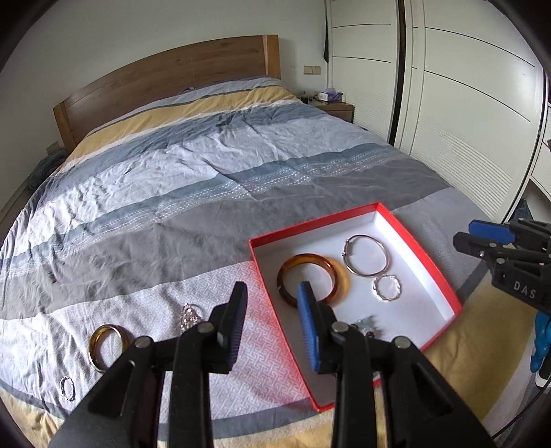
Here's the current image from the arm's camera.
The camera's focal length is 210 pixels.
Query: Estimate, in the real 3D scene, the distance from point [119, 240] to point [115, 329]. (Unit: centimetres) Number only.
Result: 18.9
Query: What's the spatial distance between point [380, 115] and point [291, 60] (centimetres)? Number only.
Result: 86.5
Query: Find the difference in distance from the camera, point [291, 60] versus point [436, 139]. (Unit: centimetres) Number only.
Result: 47.5
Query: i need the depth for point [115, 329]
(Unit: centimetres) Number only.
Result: 20.0
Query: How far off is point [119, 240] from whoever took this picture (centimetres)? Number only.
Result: 32.6
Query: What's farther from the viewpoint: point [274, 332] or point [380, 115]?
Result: point [380, 115]
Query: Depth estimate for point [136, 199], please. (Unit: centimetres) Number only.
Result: 42.4
